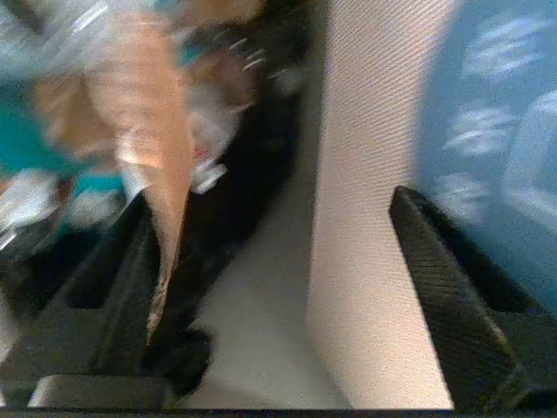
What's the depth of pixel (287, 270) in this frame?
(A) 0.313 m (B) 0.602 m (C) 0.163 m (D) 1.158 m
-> (A)
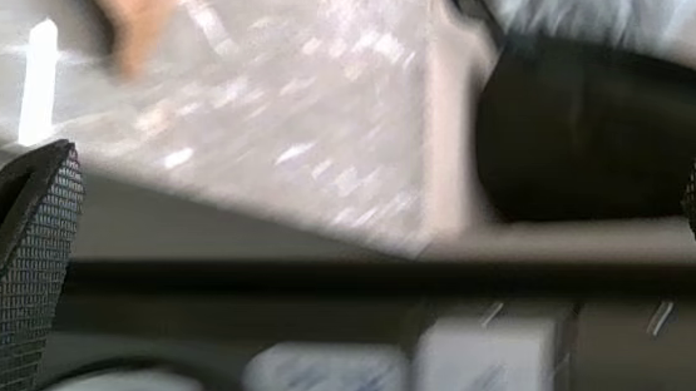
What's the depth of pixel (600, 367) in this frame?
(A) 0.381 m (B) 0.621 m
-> (B)
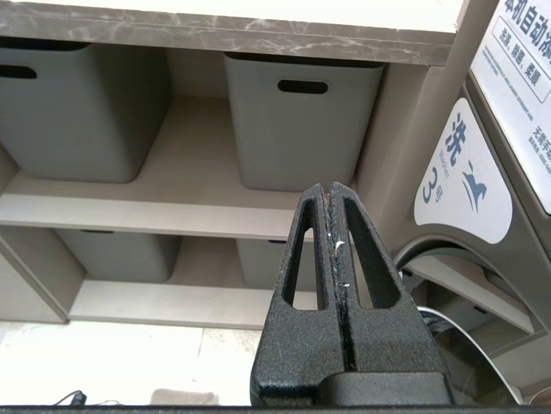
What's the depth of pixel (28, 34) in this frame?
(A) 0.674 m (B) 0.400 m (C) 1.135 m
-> (B)
